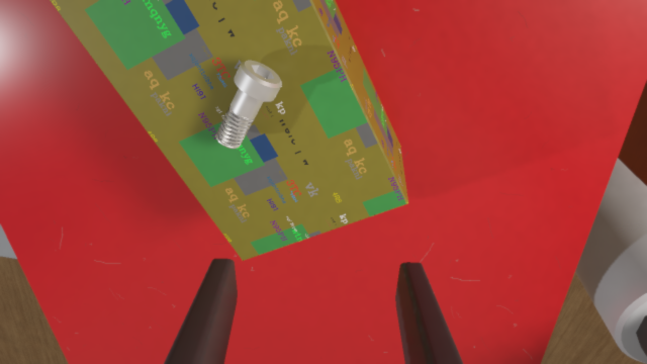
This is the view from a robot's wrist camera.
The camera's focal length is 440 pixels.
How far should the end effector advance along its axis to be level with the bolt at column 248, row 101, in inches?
3.3 in.
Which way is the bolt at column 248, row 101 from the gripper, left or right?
Left.
